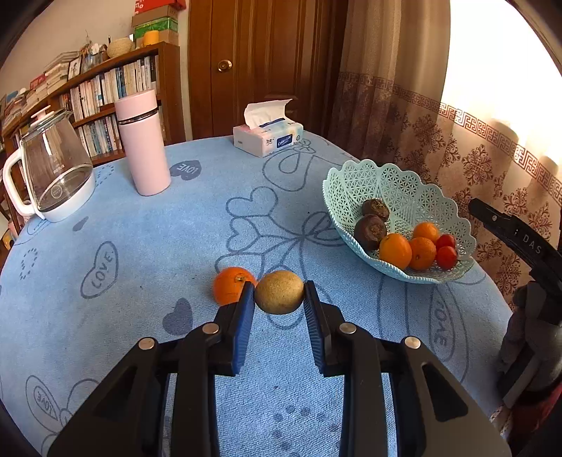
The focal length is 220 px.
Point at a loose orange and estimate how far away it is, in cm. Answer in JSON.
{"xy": [230, 284], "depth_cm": 16.8}
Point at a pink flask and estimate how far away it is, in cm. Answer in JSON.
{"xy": [142, 140], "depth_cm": 24.2}
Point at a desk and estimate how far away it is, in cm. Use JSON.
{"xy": [141, 263], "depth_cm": 20.7}
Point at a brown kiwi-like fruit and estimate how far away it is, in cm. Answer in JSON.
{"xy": [279, 291], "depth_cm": 11.1}
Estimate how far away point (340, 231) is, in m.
0.198
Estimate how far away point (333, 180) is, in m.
0.270
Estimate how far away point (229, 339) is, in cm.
7.5
